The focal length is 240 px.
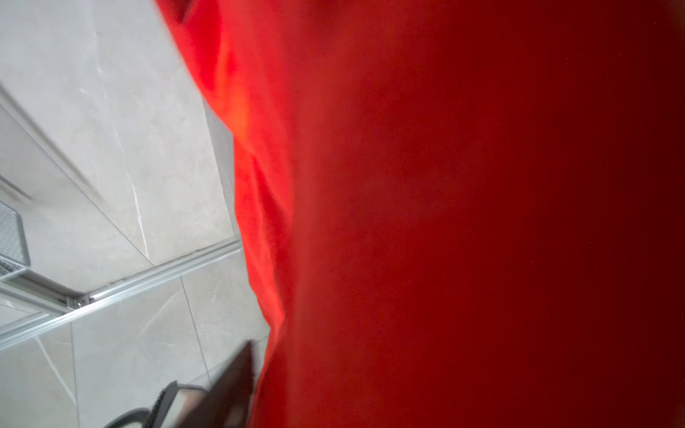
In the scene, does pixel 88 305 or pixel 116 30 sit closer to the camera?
pixel 116 30

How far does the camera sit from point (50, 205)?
0.38 meters

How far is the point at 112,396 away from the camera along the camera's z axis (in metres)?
0.55

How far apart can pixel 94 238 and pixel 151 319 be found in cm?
27.0

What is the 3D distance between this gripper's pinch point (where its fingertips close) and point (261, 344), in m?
0.66

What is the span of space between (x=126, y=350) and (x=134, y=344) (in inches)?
0.71

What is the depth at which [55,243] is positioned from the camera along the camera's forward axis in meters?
0.44

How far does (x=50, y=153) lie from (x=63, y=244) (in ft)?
0.69

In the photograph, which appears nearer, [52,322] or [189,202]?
[189,202]

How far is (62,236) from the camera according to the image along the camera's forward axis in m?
0.43

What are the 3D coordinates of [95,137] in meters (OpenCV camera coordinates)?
(-0.331, -0.102, 0.340)

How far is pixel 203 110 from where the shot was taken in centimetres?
38.8

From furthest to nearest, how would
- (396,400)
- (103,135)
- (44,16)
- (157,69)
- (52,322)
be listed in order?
1. (52,322)
2. (103,135)
3. (157,69)
4. (44,16)
5. (396,400)

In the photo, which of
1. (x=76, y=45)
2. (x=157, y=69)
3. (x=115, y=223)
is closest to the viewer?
(x=76, y=45)

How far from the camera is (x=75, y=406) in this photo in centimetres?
52.6

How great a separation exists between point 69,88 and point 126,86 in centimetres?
5.6

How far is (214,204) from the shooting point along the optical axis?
0.57 metres

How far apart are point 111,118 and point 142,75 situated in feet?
0.25

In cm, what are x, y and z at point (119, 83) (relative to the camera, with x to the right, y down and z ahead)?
(-27.0, -15.7, 30.9)

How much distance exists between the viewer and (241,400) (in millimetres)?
70

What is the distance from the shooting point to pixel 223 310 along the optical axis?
2.236 ft

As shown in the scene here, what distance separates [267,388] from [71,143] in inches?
17.61

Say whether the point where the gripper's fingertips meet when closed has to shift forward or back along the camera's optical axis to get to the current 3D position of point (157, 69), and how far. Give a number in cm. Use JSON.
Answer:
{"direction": "forward", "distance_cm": 22.3}

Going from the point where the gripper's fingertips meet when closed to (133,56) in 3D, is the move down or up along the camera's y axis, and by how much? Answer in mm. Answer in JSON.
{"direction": "up", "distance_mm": 232}

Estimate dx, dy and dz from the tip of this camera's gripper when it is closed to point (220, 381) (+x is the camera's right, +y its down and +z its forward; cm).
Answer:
(-3.2, -0.3, -2.2)

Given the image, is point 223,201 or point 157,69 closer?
point 157,69

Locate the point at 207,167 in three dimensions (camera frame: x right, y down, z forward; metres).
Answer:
(-0.240, -0.087, 0.476)
